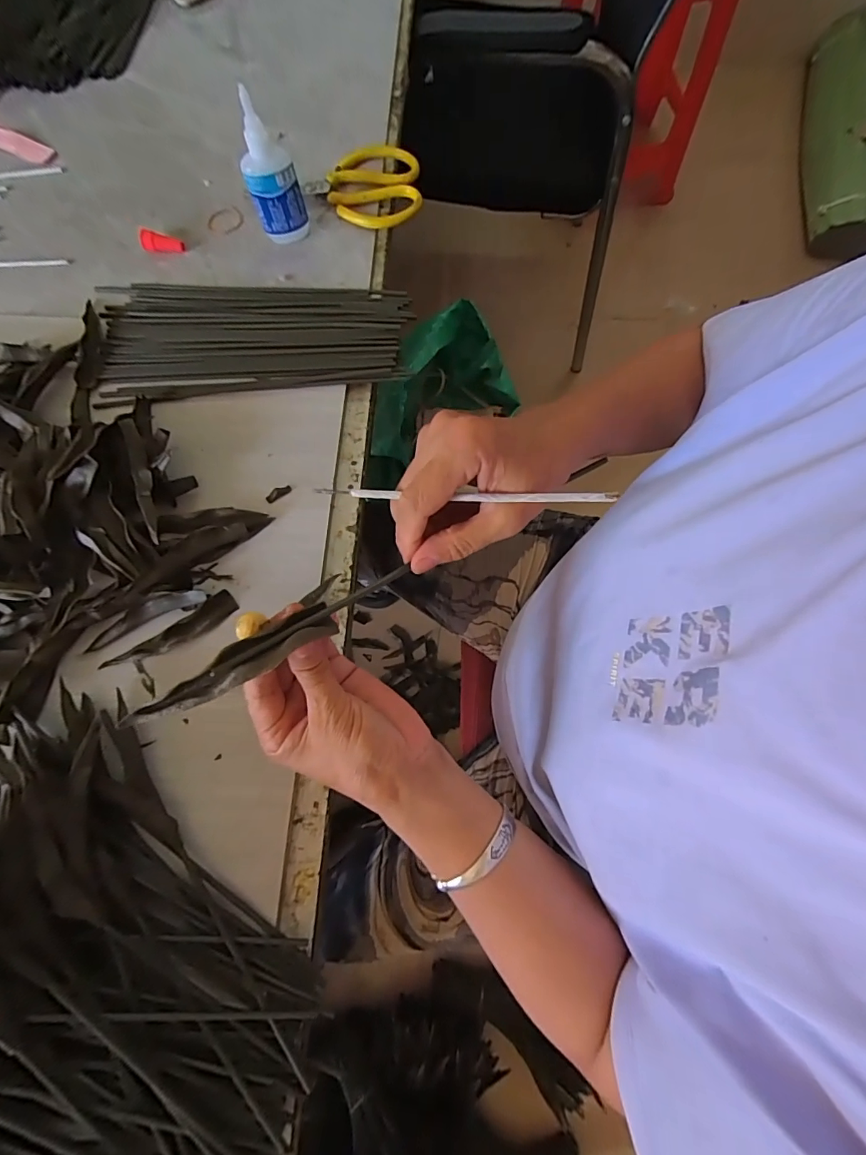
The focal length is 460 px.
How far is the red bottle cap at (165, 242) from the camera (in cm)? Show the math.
Edge pixels: (138, 236), (186, 250)
Physical span parallel to the image plane ≈ 5.2 cm
Span in pixels = √((186 - 138)² + (250 - 236)²) = 50 px
Distance from the camera = focal length · physical span / span in pixels = 460 · 5.2 / 50 = 47.8 cm
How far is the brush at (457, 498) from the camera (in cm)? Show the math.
Edge pixels: (321, 494), (617, 500)
Physical span parallel to the image plane ≈ 16.3 cm
Span in pixels = √((617 - 321)² + (500 - 494)²) = 296 px
Distance from the camera = focal length · physical span / span in pixels = 460 · 16.3 / 296 = 25.3 cm
